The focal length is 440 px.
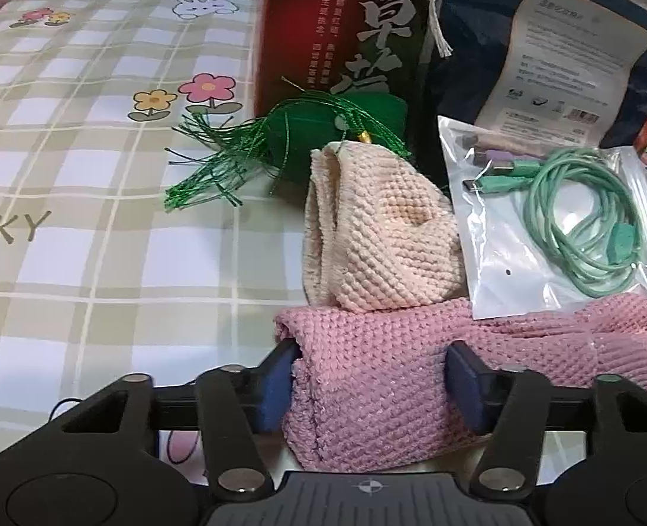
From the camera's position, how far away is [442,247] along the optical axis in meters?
0.187

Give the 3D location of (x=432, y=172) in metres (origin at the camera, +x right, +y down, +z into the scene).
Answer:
(0.059, -0.049, 0.231)

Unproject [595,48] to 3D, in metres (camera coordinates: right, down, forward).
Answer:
(0.138, -0.111, 0.177)

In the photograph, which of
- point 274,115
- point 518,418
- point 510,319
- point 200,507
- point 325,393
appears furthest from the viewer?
point 274,115

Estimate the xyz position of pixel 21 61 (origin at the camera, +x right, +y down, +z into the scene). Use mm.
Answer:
(-269, -168, 288)

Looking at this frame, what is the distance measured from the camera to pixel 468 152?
0.214 meters

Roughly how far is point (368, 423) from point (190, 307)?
8.8 cm

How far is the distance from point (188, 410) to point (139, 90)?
0.842 feet

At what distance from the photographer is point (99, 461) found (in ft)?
0.203

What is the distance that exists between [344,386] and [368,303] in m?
0.037

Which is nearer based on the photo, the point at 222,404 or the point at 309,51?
the point at 222,404

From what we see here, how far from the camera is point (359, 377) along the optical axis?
0.144 metres

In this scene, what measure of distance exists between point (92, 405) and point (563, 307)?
0.193 metres

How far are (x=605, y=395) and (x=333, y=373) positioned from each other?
8.7 centimetres

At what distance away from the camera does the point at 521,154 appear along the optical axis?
0.219 m

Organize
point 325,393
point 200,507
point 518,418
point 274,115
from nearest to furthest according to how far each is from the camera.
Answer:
point 200,507, point 518,418, point 325,393, point 274,115

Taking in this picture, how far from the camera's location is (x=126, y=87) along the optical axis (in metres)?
0.277

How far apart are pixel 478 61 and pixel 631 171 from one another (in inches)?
5.30

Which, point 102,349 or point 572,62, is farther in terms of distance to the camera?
point 572,62

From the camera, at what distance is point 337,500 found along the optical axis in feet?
0.189

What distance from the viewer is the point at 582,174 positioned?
21.7 cm

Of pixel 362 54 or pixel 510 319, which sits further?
pixel 362 54

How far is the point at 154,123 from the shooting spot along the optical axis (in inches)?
10.03
